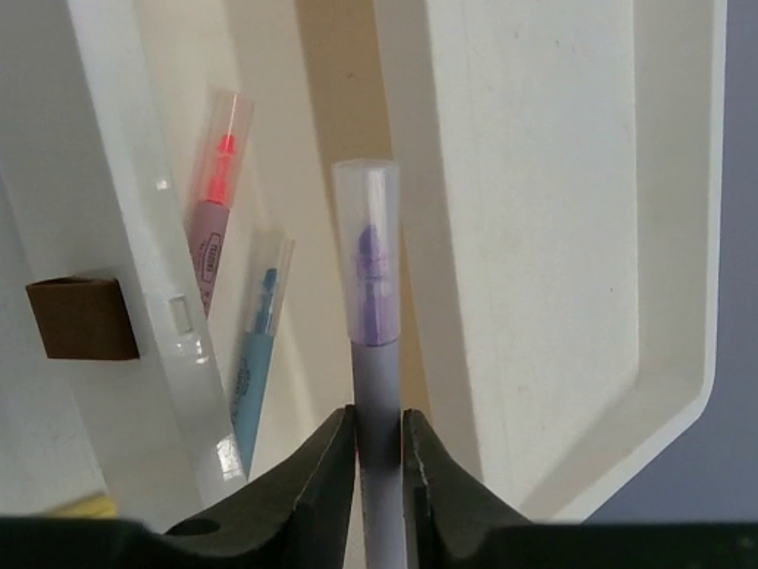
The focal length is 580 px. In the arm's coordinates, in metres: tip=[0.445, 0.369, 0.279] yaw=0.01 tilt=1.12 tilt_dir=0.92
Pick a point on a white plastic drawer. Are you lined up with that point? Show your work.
White plastic drawer: pixel (285, 80)
Going straight down, the gripper lands at: (377, 416)
Gap right in the image ≈ 0.075 m, after correcting for the viewing angle (in raw pixels, the point is left of the landing spot)
Gap up in the image ≈ 0.133 m
Image right, in the arm's axes = (cos(yaw), sin(yaw)) = (cos(0.01), sin(0.01)) = (1.000, 0.010)
Image up, in the arm's axes = (-sin(yaw), cos(yaw)) = (-0.010, 1.000)
Move = gap right × image right + gap up × image up = 0.075 × (1.000, 0.010) + 0.133 × (-0.010, 1.000) = (0.074, 0.134) m
Target = tip + move = (0.445, 0.369) + (0.074, 0.134) = (0.519, 0.503) m
Length of the move = √(0.074² + 0.134²) = 0.153 m
Lined up (within 0.02 m)? 0.153 ≥ 0.02, so no
